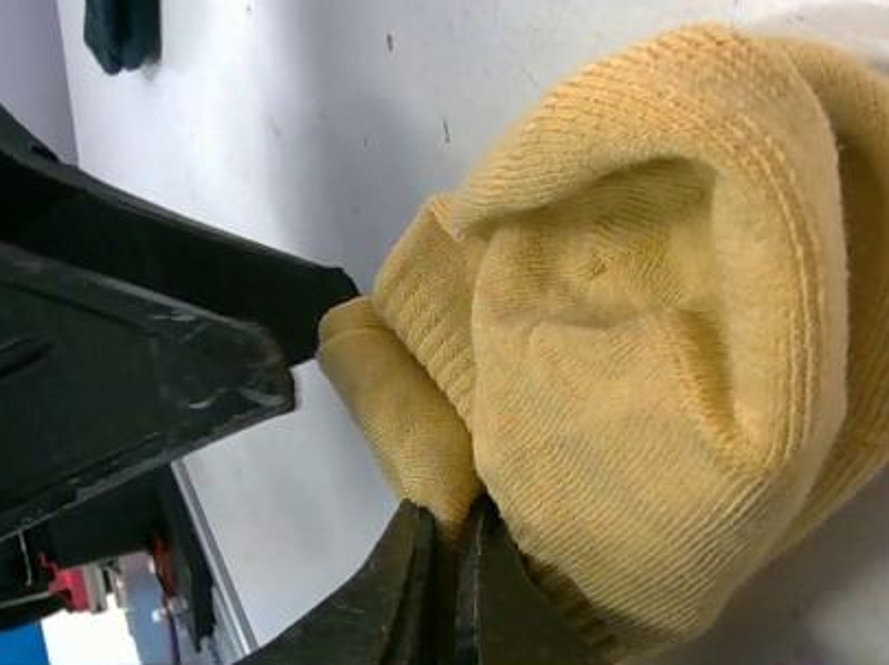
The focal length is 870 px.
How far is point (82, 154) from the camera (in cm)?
59.3
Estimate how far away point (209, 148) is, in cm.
28.3
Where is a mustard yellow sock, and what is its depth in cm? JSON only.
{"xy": [604, 282], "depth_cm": 9.2}
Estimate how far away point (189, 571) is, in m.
0.443
